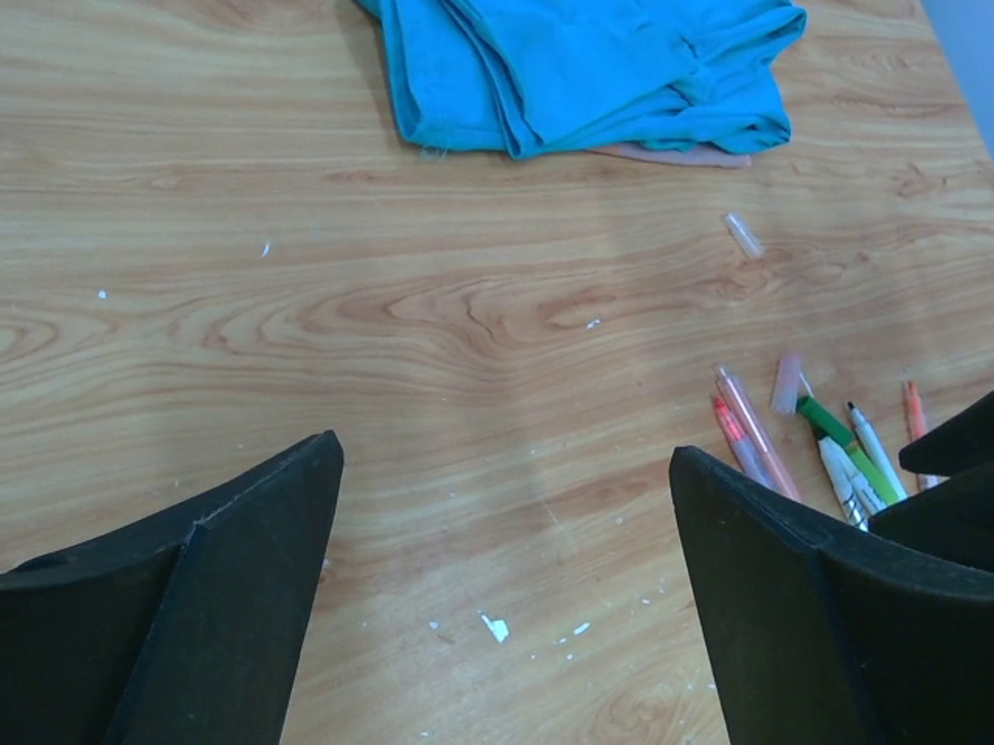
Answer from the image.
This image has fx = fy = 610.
Input: So is the pale pink translucent pen located at (733, 391) left of the fingers, or right of them?
Output: right
Input: If the hand keeps moving straight where it points, how far until the fingertips are level with the pale pink translucent pen located at (733, 391)?
Output: approx. 140 mm
